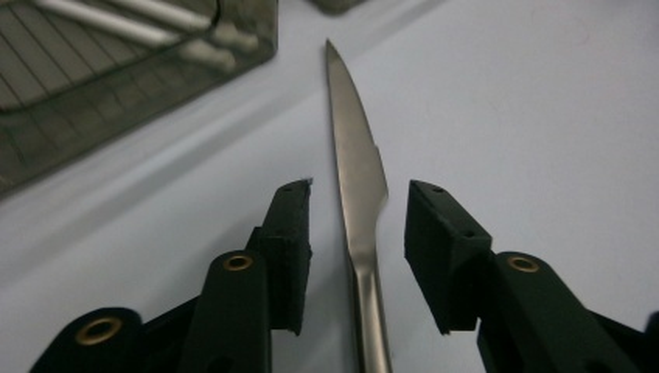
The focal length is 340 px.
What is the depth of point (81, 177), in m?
0.135
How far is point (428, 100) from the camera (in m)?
0.177
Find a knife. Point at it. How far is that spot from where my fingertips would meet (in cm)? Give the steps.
Where the fingertips would meet: pixel (358, 209), depth ≈ 11.4 cm
Knife: pixel (359, 179), depth ≈ 14.8 cm
Ahead = object depth - fingertip depth = 14.8 - 11.4 = 3.4 cm
Right of the fingertips ≈ 0.4 cm
Down from the fingertips ≈ -1.1 cm
Straight-line distance = √(ahead² + right² + down²) = √(3.4² + 0.4² + (-1.1)²) = 3.6 cm
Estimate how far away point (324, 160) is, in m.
0.152
